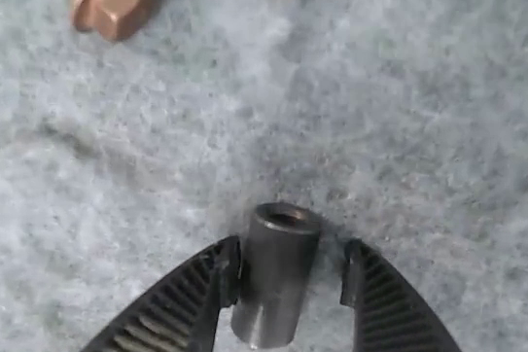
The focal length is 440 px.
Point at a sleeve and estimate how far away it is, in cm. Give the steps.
Position in the image: (274, 279)
Edge pixels: (254, 346), (289, 203)
Span in the image = √((289 - 254)² + (346 - 203)²) = 147 px
Real span ≈ 3.8 cm
Depth = focal length × real span / span in the image = 440 × 3.8 / 147 = 11.4 cm
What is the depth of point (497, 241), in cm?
12.0
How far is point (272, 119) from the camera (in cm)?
11.1
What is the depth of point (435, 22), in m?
0.10
